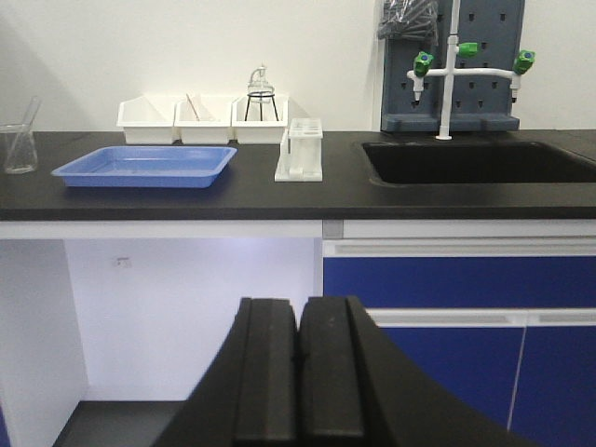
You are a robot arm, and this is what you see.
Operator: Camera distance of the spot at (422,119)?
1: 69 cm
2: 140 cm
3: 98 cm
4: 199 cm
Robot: 2
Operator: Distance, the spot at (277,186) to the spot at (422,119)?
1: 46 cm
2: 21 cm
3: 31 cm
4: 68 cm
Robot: 4
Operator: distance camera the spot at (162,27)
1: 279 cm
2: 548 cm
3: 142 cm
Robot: 3
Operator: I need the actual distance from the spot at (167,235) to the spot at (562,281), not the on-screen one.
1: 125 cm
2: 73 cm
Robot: 2
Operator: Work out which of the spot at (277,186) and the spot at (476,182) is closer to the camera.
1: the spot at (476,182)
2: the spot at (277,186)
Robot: 2
